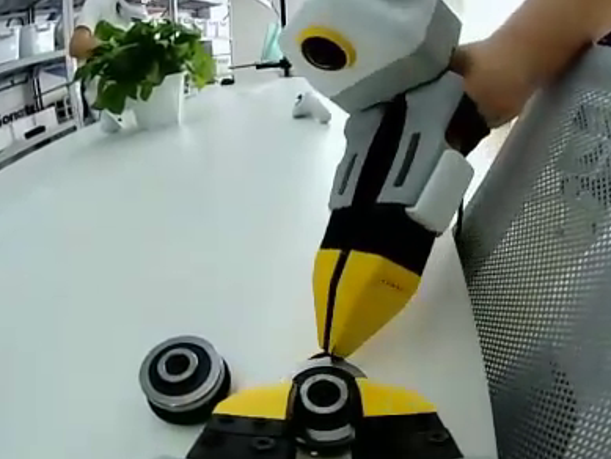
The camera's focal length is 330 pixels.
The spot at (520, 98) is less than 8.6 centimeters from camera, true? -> No
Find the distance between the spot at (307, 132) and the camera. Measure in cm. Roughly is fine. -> That's 56 centimeters.
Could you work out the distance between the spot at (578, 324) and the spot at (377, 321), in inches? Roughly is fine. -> Around 4 inches.
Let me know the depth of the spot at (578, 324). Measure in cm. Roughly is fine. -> Depth: 12 centimeters.
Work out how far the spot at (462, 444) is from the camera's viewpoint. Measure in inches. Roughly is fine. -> Its depth is about 4 inches.
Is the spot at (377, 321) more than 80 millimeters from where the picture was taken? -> Yes
